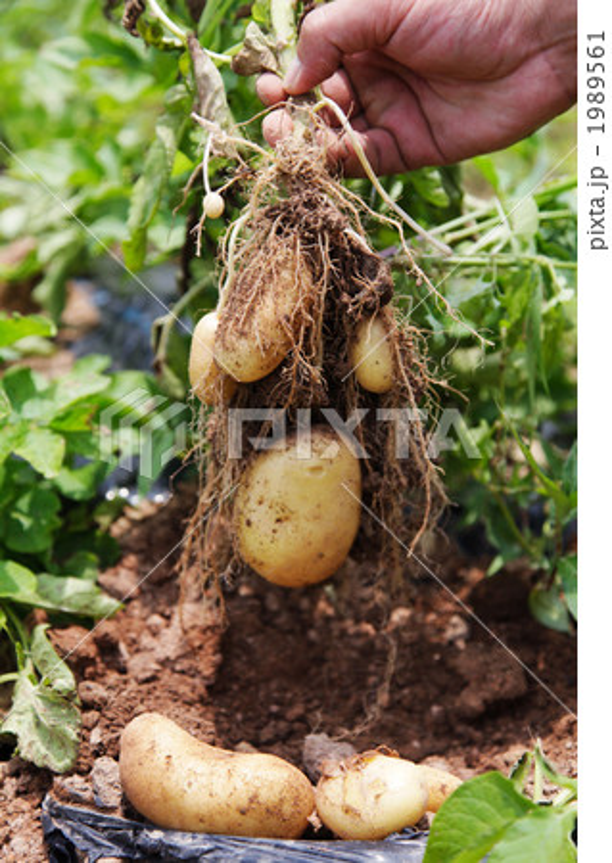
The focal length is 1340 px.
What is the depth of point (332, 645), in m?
0.93
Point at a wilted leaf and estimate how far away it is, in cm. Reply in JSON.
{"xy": [211, 94], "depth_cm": 84.9}
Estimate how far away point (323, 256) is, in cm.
79.8
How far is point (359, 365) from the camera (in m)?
0.82
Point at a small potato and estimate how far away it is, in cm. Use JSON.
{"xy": [210, 783], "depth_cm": 74.7}
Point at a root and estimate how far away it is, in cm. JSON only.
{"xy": [317, 363], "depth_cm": 82.2}
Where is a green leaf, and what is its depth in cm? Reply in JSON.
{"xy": [154, 181], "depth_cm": 91.3}
